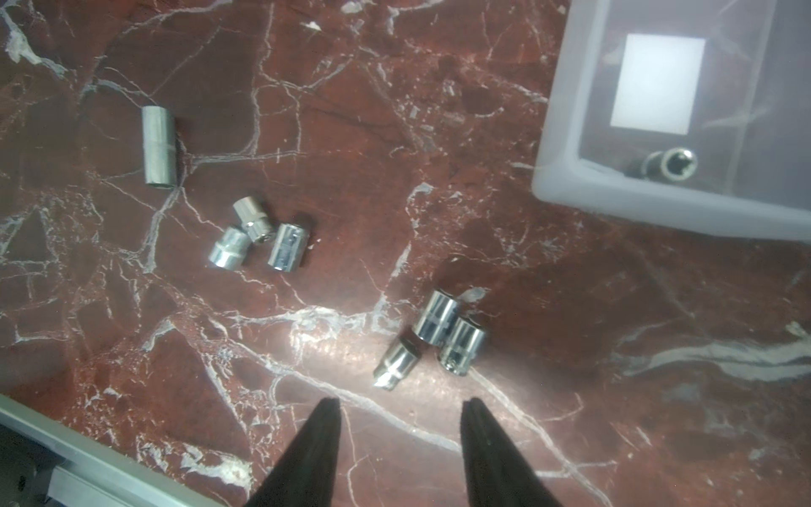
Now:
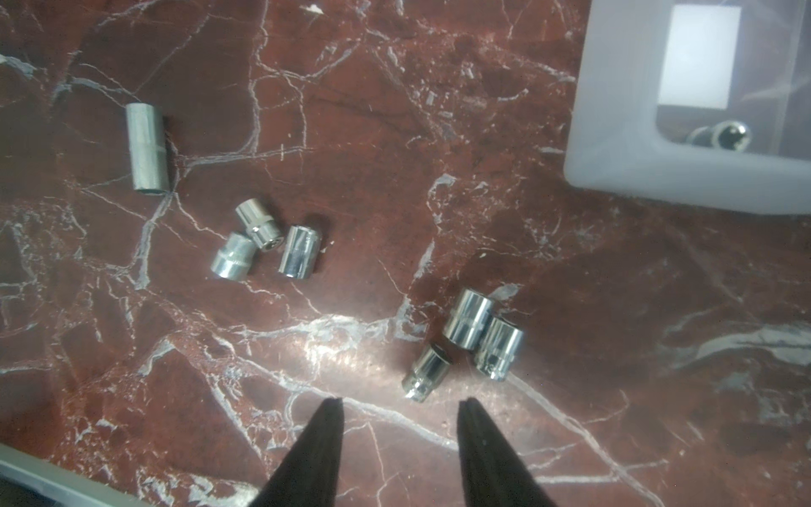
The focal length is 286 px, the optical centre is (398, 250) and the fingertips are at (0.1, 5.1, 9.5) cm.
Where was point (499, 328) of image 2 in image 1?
[462, 328]
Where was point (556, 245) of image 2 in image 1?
[522, 254]
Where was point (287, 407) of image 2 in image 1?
[271, 388]
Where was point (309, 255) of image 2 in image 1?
[296, 250]
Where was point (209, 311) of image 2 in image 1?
[206, 296]
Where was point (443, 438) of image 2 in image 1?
[410, 426]
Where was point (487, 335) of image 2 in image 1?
[451, 333]
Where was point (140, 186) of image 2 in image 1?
[151, 180]
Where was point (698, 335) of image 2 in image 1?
[651, 346]
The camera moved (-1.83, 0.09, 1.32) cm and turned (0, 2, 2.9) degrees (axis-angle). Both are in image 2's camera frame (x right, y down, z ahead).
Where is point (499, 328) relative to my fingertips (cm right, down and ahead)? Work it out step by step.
Match in image 1: (462, 328)
Lens distortion: small
With the camera's turn undone = (462, 328) rotated by (0, -2, -2.9) degrees = (455, 324)
Parallax in x = 455 - 499 = -44 px
Pixels from centre = 455 - 398 = 57 px
Depth = (focal length * move right - pixels from centre * move ahead) / parallax = (286 * (-1.83) - 57 * 1.32) / (-44) = (-523.38 - 75.24) / (-44) = -598.62 / (-44) = 13.6 cm
Right of the camera ≈ 4.8 cm
Down from the camera ≈ 3.5 cm
Offset = (right, down, depth) - fingertips = (4.8, 3.5, 13.6) - (0.1, 5.1, 9.5) = (4.7, -1.6, 4.1) cm
If I closed now, would that point be between the fingertips? no
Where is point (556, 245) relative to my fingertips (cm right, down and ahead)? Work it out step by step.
Match in image 1: (522, 254)
Lens distortion: small
With the camera's turn undone = (522, 254) rotated by (0, -2, -2.9) degrees = (510, 248)
Parallax in x = 510 - 556 = -46 px
Pixels from centre = 510 - 398 = 112 px
Depth = (focal length * move right - pixels from centre * move ahead) / parallax = (286 * (-1.83) - 112 * 1.32) / (-46) = (-523.38 - 147.84) / (-46) = -671.22 / (-46) = 14.6 cm
Right of the camera = (x - centre x) * depth / focal length = (556 - 398) * 14.6 / 286 = 8.1 cm
Down from the camera = (y - centre y) * depth / focal length = (245 - 250) * 14.6 / 286 = -0.3 cm
Offset = (right, down, depth) - fingertips = (8.1, -0.3, 14.6) - (0.1, 5.1, 9.5) = (8.0, -5.4, 5.1) cm
If I closed now, would that point be between the fingertips? no
